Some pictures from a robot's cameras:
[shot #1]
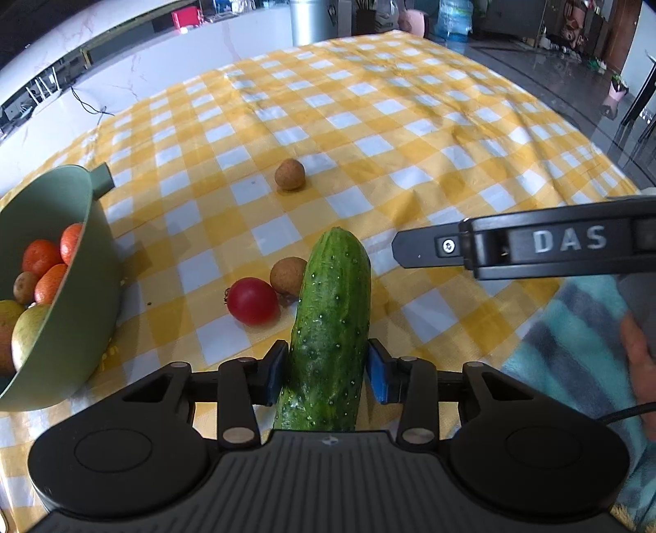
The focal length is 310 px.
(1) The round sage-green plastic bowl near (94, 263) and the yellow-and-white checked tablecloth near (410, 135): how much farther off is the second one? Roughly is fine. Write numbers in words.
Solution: Six inches.
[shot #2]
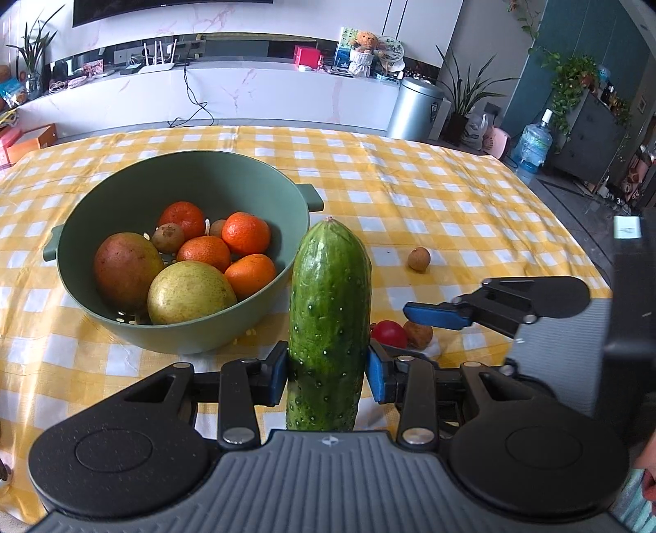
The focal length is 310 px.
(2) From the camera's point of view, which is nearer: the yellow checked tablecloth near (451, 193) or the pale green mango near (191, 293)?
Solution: The pale green mango.
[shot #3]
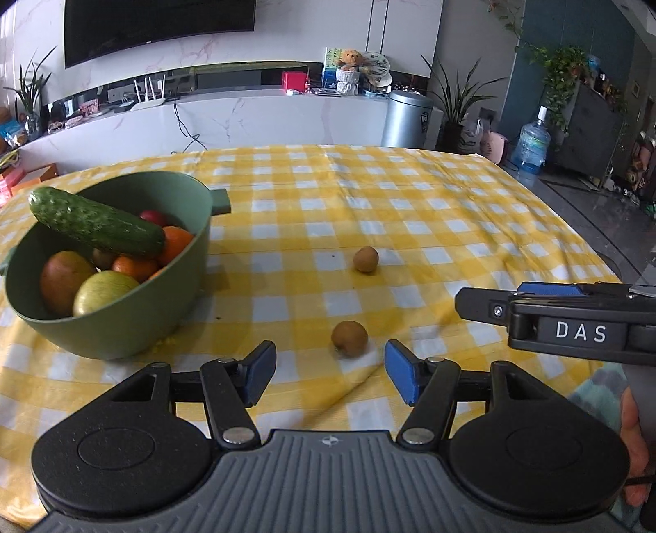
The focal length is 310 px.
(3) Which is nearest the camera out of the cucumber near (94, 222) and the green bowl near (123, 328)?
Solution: The green bowl.
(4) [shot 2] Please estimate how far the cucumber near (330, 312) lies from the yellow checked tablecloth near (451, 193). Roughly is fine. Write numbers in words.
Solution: Eighteen inches.
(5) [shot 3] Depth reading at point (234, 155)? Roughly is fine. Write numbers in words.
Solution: Nineteen inches.
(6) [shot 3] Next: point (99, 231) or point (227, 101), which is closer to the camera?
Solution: Point (99, 231).
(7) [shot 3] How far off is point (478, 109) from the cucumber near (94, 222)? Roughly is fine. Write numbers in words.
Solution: One hundred two inches.
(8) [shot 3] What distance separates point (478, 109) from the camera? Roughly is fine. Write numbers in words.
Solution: Seventy-eight inches.
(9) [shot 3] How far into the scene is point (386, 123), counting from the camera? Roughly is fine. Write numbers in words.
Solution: Sixty-two inches.
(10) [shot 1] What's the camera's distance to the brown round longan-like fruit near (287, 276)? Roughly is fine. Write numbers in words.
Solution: Seven inches.
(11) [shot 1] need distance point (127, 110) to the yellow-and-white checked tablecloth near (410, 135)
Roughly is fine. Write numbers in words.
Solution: Seventeen inches.
